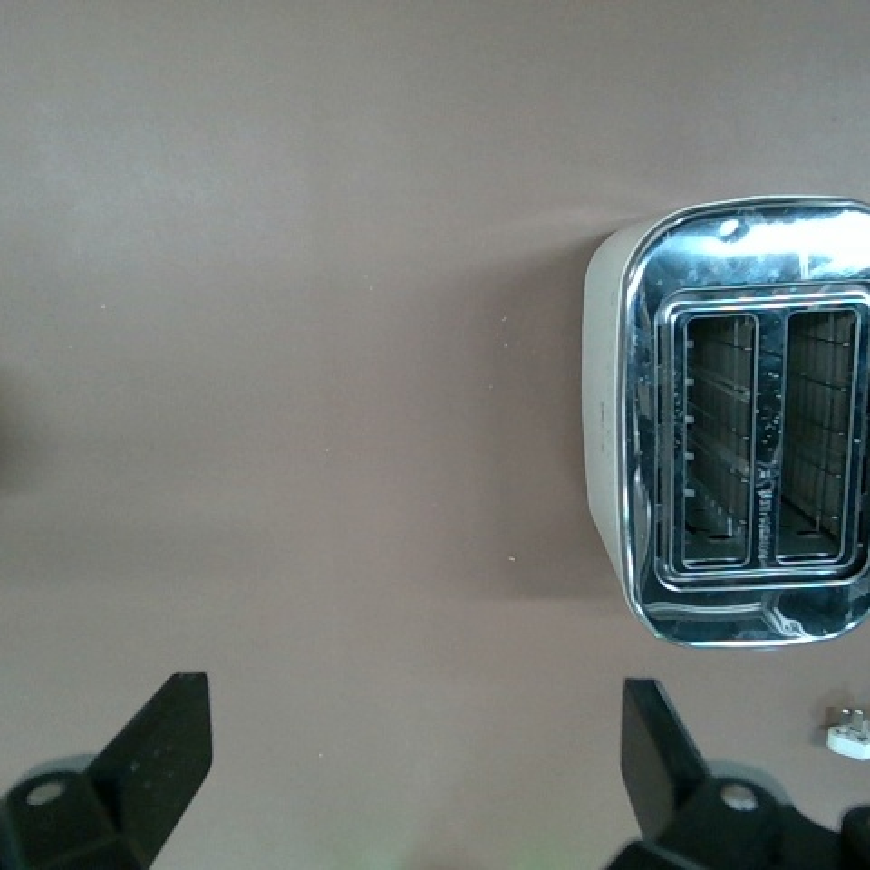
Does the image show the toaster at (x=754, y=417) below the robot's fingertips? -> No
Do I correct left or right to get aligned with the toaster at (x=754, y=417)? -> Right
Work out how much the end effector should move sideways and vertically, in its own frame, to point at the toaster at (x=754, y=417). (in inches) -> 6.6 inches to the right, then 1.8 inches up
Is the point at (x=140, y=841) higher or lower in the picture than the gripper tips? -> Lower
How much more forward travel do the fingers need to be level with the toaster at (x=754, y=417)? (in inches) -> 8.6 inches
